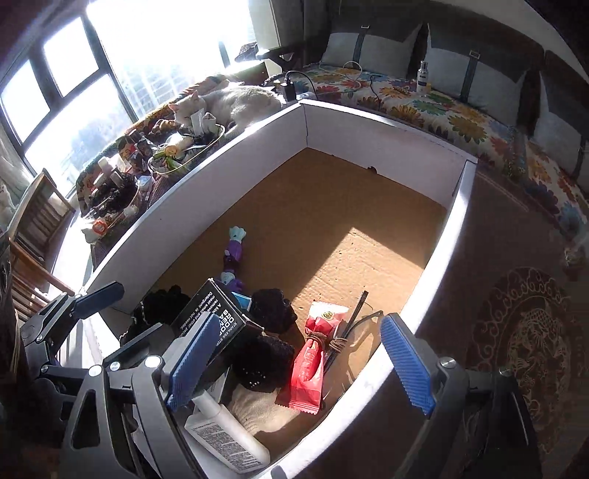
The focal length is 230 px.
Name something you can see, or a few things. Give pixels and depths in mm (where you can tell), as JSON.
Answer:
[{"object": "white bottle", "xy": [224, 438], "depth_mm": 142}, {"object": "red snack packet", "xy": [309, 361], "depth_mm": 173}, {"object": "patterned table", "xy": [533, 331]}, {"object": "black box", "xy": [210, 301], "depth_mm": 170}]

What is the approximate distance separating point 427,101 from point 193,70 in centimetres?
328.0

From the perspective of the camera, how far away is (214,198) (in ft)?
1.043

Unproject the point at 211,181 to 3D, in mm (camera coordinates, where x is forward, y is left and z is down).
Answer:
(295, 122, -101)

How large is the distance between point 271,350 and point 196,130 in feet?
2.279

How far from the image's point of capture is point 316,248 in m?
0.290

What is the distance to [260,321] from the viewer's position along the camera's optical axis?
21.1 cm

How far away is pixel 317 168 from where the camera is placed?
1.229ft

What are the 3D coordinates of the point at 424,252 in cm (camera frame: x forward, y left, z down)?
(26.3, -16.6, 0.0)

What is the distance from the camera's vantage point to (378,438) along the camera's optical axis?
0.543ft

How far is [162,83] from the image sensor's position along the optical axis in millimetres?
1997

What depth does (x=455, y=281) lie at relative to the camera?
240mm

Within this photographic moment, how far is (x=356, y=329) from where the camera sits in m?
0.230

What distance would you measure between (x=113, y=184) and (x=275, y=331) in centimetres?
71.4

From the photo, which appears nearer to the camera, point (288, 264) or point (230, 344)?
point (230, 344)

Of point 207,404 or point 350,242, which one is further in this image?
point 350,242

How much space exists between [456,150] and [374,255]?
186mm

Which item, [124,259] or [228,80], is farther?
[228,80]
